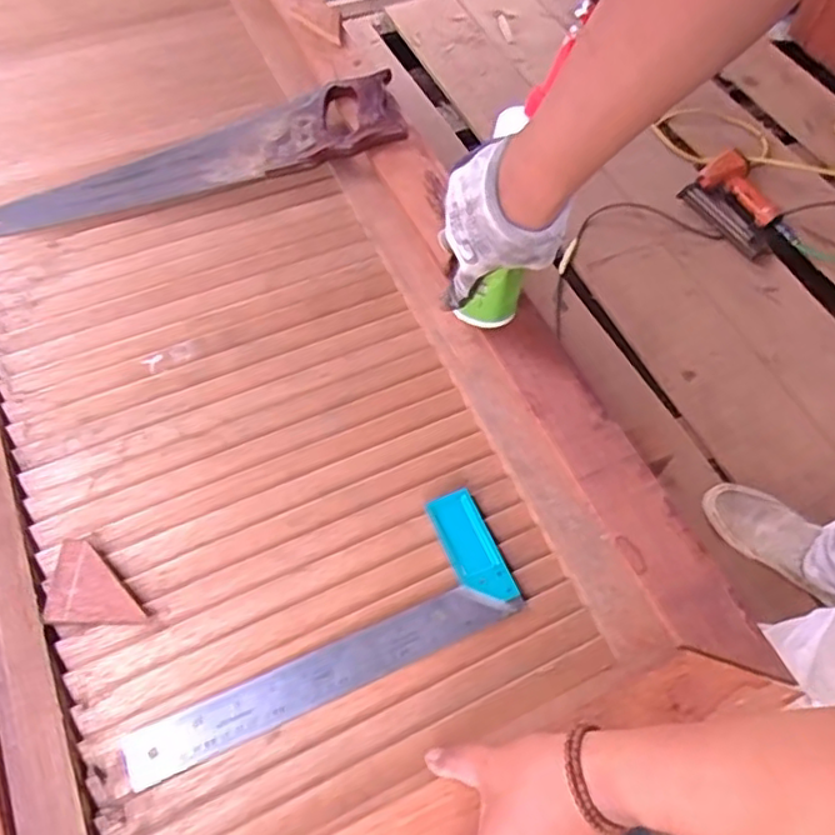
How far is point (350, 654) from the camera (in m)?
0.536
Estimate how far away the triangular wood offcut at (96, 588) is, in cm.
54.0
